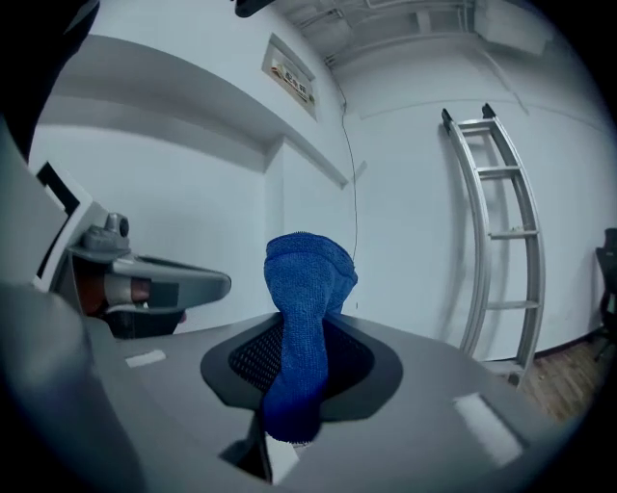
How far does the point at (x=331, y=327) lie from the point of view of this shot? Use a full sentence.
The point at (x=331, y=327) has a depth from the camera of 4 inches.
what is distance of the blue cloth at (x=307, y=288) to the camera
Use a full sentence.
In camera coordinates, the blue cloth at (x=307, y=288) has a depth of 4 inches.
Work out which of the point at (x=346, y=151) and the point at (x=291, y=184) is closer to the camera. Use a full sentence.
The point at (x=346, y=151) and the point at (x=291, y=184) differ in depth, and the closer of them is the point at (x=291, y=184).
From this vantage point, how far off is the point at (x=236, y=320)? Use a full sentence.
Measured from the camera, the point at (x=236, y=320) is 19 inches away.
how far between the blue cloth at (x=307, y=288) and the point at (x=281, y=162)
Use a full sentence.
The point at (x=281, y=162) lies at a distance from the blue cloth at (x=307, y=288) of about 23 inches.
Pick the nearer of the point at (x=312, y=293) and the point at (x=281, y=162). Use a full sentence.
Looking at the point at (x=312, y=293) and the point at (x=281, y=162), what sits nearer the lens is the point at (x=312, y=293).
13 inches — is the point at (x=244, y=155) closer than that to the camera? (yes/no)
no
